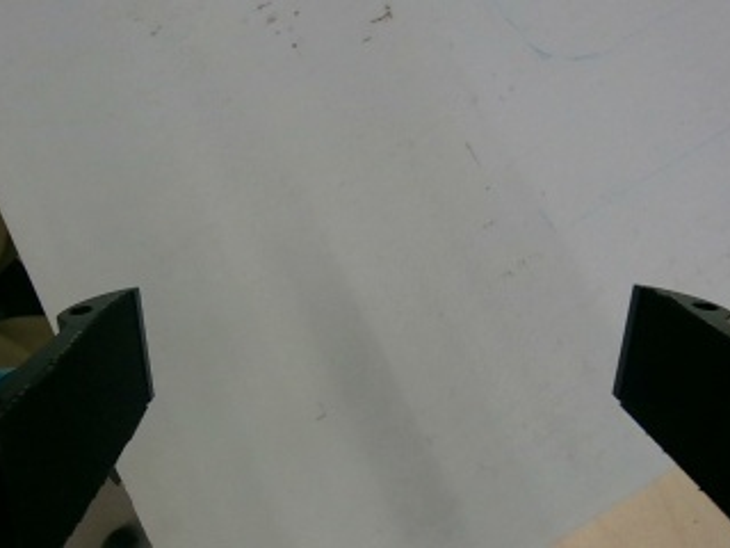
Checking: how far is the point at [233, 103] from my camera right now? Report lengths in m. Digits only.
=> 0.268
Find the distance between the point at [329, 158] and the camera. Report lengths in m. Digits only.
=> 0.265
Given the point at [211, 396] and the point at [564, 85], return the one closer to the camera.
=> point at [211, 396]
